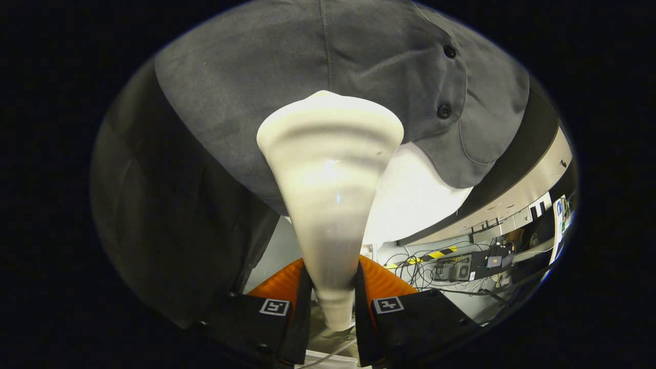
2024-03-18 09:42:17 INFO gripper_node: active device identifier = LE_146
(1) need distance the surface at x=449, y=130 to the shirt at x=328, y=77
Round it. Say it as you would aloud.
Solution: Thirteen centimetres.
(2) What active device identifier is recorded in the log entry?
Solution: The recorded active device identifier is LE_146.
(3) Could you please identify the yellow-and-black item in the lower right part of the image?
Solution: It appears to be a strip of yellow-and-black hazard tape.
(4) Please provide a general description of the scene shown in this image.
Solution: A gripper with dark jaws and orange inner surfaces holds a pale, tapered object that widens toward the top. Behind it is a large piece of dark grey fabric with buttons. Cables, dark equipment and yellow-and-black striped tape are visible on the right side.
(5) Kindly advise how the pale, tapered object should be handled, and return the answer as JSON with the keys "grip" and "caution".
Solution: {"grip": "Hold it at the narrow lower part, with a jaw on either side", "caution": "Use moderate force and keep it steady, as the wider end is at the top"}
